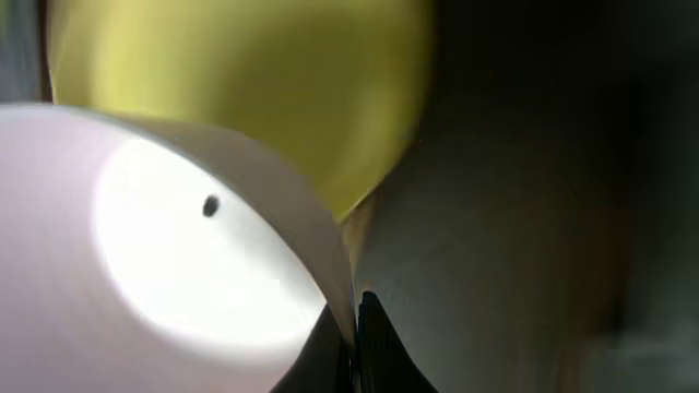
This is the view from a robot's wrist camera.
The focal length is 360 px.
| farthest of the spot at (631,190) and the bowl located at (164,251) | the spot at (631,190) |
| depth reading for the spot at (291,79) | 0.21 metres |
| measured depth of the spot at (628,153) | 0.20 metres |
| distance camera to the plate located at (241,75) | 0.22 metres |
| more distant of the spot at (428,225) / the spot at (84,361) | the spot at (428,225) |
